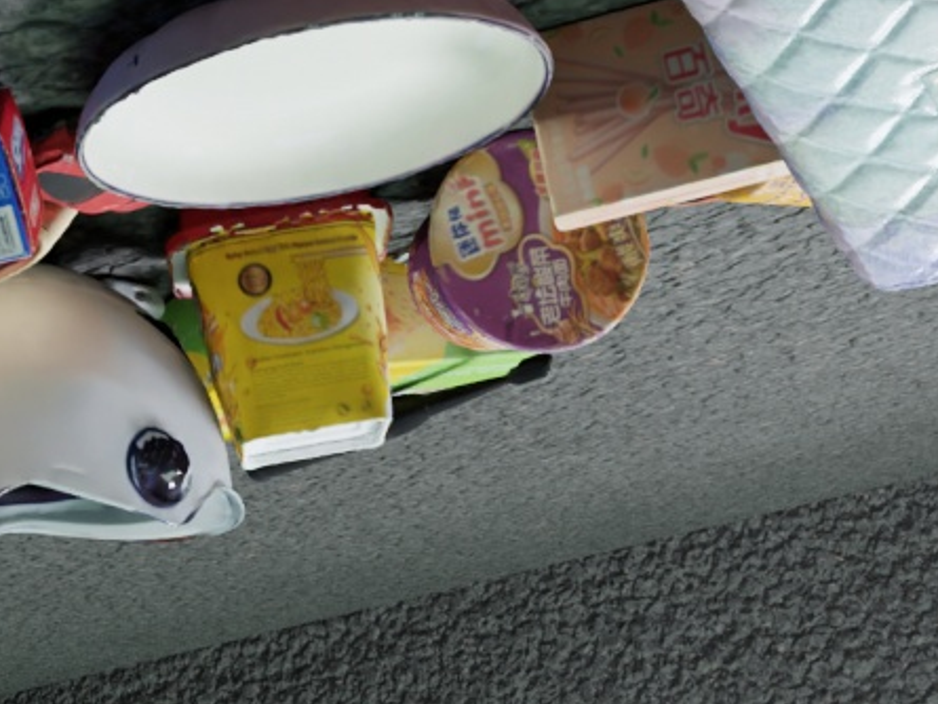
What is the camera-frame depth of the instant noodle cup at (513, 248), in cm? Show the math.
Edges: (408, 253), (650, 253)
Actual span parallel to the image plane ≈ 12.3 cm
Apparent span = 650 - 408 = 242 px
Focal length ≈ 1930 px
Distance from the camera = focal length × actual span / apparent span = 1930 × 12.3 / 242 = 98.1 cm
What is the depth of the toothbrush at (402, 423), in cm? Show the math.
Edges: (253, 475), (548, 356)
Actual span parallel to the image plane ≈ 18.8 cm
Apparent span = √((548 - 253)² + (475 - 356)²) = 318 px
Distance from the camera = focal length × actual span / apparent span = 1930 × 18.8 / 318 = 114.1 cm
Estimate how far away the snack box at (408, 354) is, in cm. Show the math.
Edges: (161, 317), (545, 371)
Actual span parallel to the image plane ≈ 23.3 cm
Apparent span = √((545 - 161)² + (371 - 317)²) = 388 px
Distance from the camera = focal length × actual span / apparent span = 1930 × 23.3 / 388 = 115.9 cm
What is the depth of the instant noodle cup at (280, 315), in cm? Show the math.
Edges: (280, 208), (280, 465)
Actual span parallel to the image plane ≈ 13.1 cm
Apparent span = 465 - 208 = 257 px
Distance from the camera = focal length × actual span / apparent span = 1930 × 13.1 / 257 = 98.4 cm
